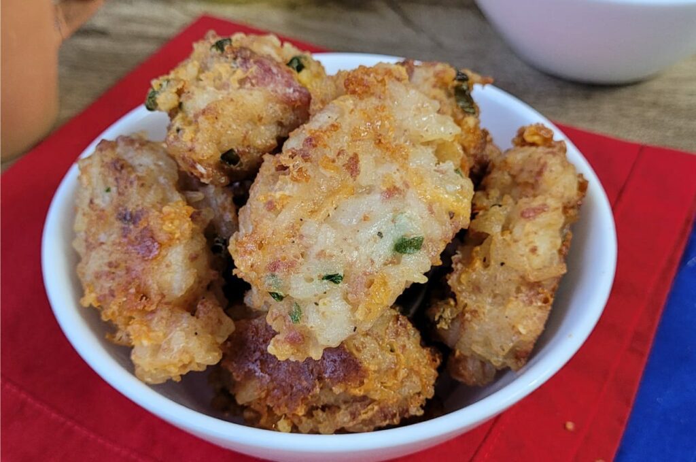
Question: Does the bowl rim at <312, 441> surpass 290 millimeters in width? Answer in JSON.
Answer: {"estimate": false}

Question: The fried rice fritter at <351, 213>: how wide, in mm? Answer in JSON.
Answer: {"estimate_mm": 50}

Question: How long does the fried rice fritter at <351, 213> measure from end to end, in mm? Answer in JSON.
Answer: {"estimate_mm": 74}

